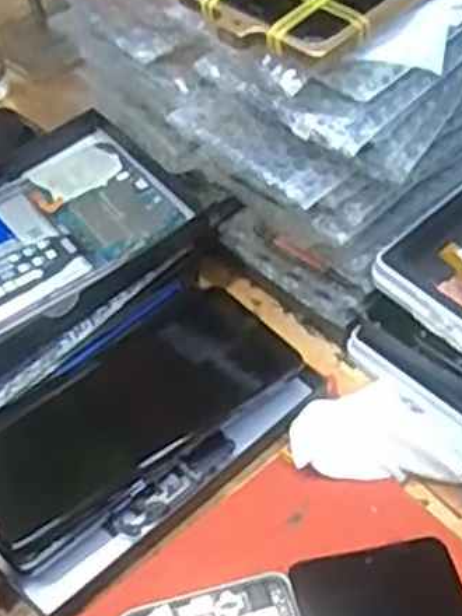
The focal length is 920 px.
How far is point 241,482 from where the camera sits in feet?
1.382

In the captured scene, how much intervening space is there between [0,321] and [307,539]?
0.175 m

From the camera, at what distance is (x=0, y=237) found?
468 millimetres

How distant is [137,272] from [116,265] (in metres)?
0.012

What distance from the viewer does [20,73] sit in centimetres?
64.2

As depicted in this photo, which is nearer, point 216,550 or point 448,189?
point 216,550

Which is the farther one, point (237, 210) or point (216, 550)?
point (237, 210)

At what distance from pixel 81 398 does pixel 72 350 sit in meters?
0.139

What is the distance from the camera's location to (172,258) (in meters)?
0.494

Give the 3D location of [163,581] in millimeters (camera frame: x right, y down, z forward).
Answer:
(-29, 117, 389)

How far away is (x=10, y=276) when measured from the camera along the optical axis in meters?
0.452

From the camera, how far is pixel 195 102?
0.446m

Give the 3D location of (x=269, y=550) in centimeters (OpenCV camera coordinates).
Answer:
(1.6, 10.5, 39.2)

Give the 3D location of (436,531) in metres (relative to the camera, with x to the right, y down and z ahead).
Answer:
(0.091, 0.098, 0.395)

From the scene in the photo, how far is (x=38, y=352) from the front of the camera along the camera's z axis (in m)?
0.455

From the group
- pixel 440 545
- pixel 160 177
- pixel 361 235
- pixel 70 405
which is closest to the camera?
pixel 440 545

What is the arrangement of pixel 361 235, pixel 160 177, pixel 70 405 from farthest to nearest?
1. pixel 70 405
2. pixel 160 177
3. pixel 361 235

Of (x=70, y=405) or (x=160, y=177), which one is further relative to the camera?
(x=70, y=405)

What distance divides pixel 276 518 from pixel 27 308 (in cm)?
15.4

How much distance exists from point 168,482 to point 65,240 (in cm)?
13.5

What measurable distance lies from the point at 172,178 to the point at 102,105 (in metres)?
0.067

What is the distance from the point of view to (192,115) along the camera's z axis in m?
0.442

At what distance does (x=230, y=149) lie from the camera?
1.391ft
